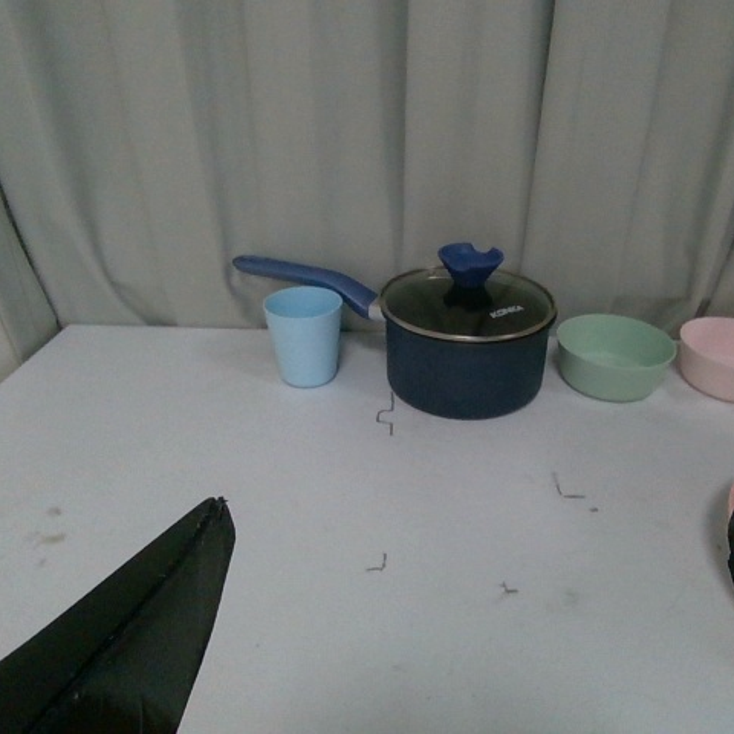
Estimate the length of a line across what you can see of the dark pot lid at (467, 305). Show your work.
True size ≈ 16.6 cm
Endpoints: (379, 301), (555, 310)
Size in pixels = √((555 − 379)² + (310 − 301)²) = 176 px
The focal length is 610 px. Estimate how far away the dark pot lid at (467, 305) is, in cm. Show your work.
Depth = focal length × true size ÷ size in pixels = 610 × 16.6 ÷ 176 = 57.5 cm
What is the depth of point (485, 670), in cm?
36.2
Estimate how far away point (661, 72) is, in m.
0.550
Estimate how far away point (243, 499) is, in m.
0.489
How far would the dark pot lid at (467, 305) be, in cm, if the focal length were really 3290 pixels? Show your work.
Depth = focal length × true size ÷ size in pixels = 3290 × 16.6 ÷ 176 = 310.3 cm
